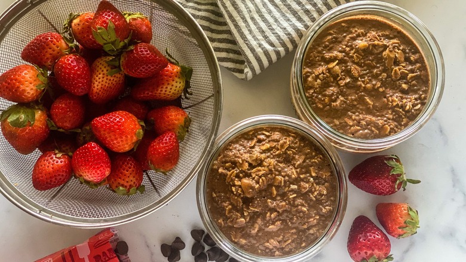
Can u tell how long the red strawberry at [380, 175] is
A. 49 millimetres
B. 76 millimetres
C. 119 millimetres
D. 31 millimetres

A. 49 millimetres

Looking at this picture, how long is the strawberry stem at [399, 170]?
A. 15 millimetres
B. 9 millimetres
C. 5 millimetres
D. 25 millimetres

D. 25 millimetres

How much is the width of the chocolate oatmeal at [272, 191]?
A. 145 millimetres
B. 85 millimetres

B. 85 millimetres

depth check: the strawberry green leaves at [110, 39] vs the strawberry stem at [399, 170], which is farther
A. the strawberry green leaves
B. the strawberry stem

B. the strawberry stem

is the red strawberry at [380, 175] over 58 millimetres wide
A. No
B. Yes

A. No

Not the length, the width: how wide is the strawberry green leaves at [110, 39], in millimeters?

21 millimetres

